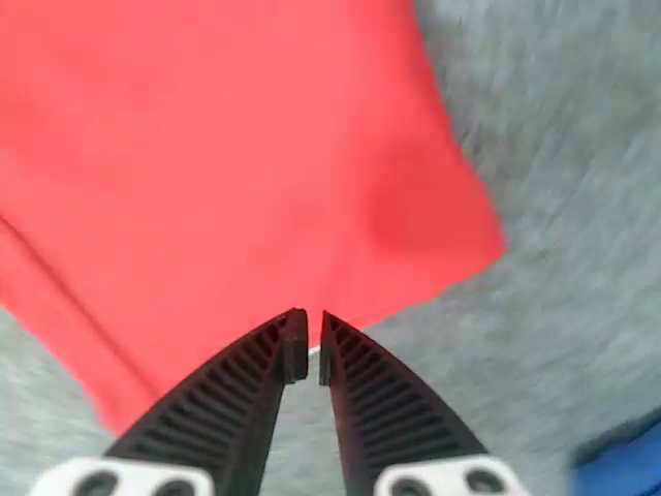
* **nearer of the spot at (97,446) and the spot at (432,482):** The spot at (432,482)
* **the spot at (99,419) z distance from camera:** 208 millimeters
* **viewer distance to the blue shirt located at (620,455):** 203 millimeters
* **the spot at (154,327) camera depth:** 192 millimeters
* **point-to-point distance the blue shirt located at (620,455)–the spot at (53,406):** 250 millimeters
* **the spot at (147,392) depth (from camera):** 203 millimeters
